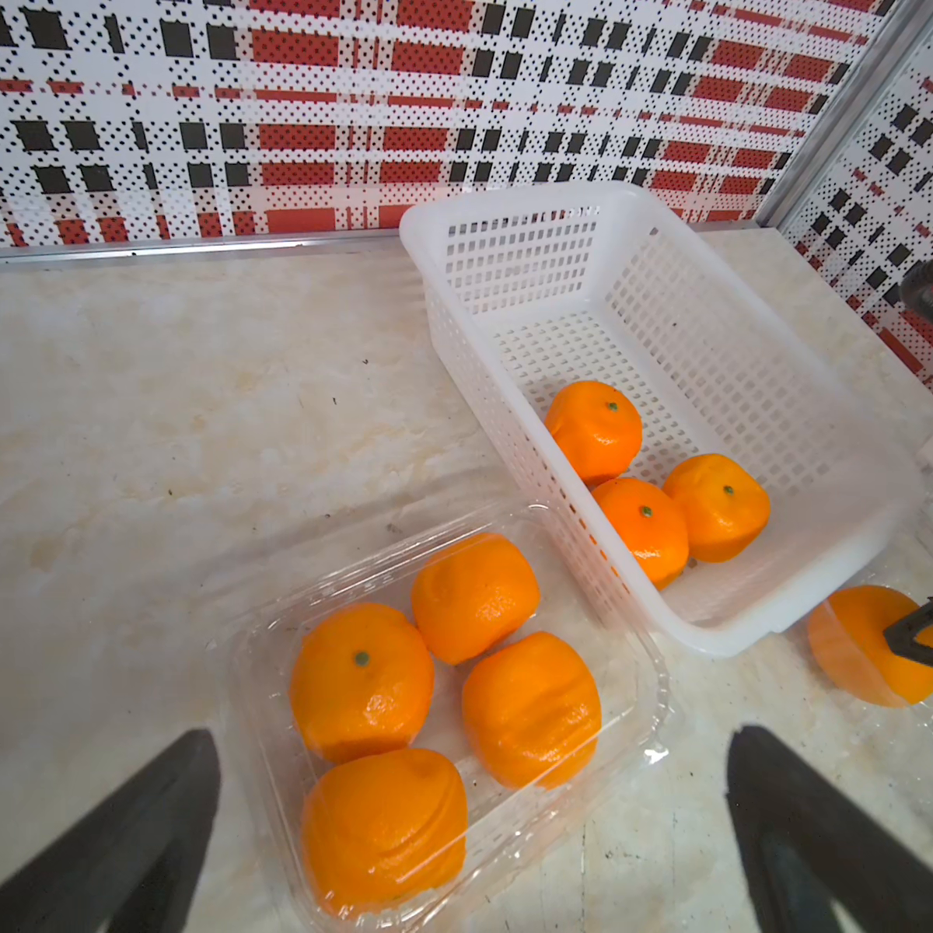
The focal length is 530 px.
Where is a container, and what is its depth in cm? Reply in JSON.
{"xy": [518, 821], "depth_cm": 28.9}
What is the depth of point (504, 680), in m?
0.276
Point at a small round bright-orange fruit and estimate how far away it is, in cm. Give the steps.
Position in the image: (476, 594)
Edges: (419, 630), (527, 560)
Size in pixels = sqrt((527 - 419)^2 + (630 - 560)^2) = 129 px
Physical size: about 7.1 cm
Distance = focal length * physical size / size in pixels = 530 * 7.1 / 129 = 29.2 cm
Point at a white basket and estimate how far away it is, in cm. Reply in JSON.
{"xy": [574, 283], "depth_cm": 51.4}
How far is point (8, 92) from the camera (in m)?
0.366
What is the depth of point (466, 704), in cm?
28.2
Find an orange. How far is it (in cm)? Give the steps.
Position in the image: (362, 672)
Edges: (289, 697), (432, 663)
Size in pixels = sqrt((432 - 289)^2 + (697 - 663)^2) = 147 px
Physical size: about 7.2 cm
Distance = focal length * physical size / size in pixels = 530 * 7.2 / 147 = 26.0 cm
